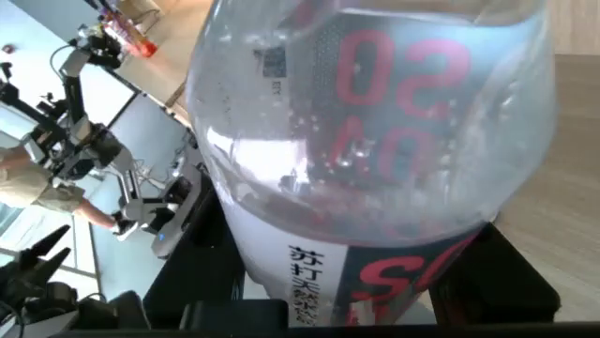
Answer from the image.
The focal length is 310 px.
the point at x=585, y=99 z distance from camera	42.2 cm.
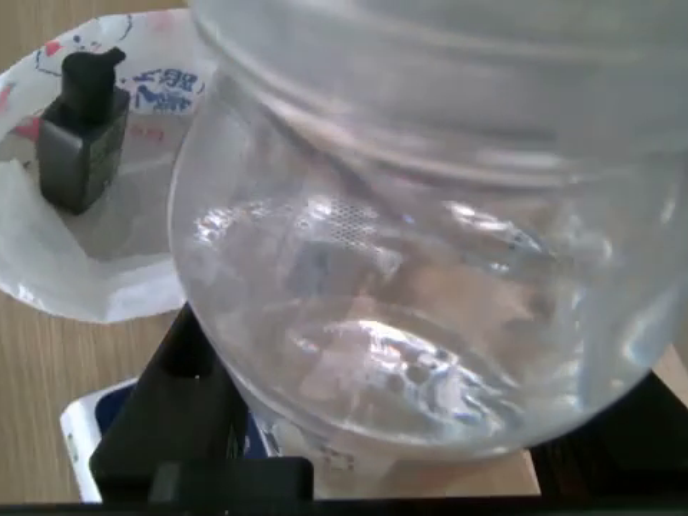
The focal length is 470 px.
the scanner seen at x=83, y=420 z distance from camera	29.8 cm.
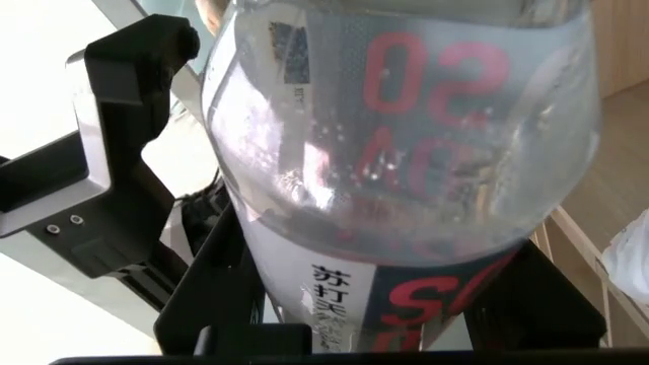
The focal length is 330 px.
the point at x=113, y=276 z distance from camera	22.1 cm.
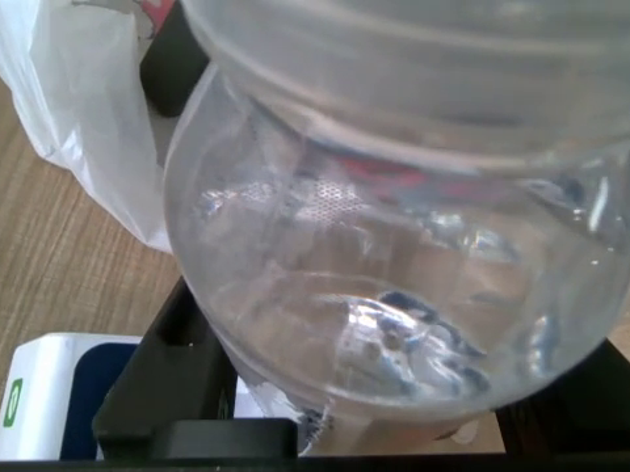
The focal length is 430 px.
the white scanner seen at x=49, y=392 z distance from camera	17.0 cm.
